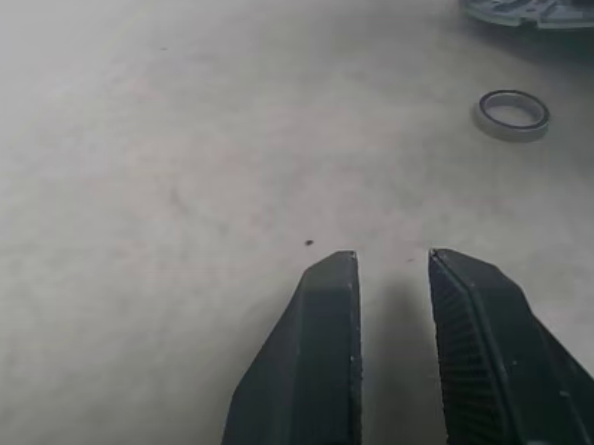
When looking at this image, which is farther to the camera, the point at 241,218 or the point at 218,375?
the point at 241,218

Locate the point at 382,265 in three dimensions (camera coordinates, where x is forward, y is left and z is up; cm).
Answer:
(11.9, -1.8, -0.9)

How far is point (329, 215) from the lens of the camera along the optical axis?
0.428ft

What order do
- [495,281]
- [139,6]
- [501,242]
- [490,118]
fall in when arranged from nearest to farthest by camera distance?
[495,281] → [501,242] → [490,118] → [139,6]

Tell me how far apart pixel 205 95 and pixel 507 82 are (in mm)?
91

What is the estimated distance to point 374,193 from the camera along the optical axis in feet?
0.444

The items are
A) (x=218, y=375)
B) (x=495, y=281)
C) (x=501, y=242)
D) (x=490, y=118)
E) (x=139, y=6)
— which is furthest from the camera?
(x=139, y=6)

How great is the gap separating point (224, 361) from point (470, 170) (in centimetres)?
7.7

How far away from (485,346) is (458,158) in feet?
0.277

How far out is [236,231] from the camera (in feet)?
0.420

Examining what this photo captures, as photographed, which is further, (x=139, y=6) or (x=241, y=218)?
(x=139, y=6)

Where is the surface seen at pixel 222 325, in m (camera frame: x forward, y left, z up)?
(0.110, 0.014, -0.020)

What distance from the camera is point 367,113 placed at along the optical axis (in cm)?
15.8

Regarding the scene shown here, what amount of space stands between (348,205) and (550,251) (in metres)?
0.046

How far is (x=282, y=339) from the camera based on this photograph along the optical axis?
0.077 metres

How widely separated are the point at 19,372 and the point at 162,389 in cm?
2.7

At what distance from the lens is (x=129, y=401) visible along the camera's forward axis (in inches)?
3.94

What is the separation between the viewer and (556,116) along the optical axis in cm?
15.5

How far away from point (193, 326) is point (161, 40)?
0.117 metres

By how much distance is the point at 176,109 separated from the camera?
0.162m

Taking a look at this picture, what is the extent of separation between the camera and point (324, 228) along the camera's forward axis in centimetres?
12.8

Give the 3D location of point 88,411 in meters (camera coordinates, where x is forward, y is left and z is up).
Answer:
(0.099, 0.036, -0.032)
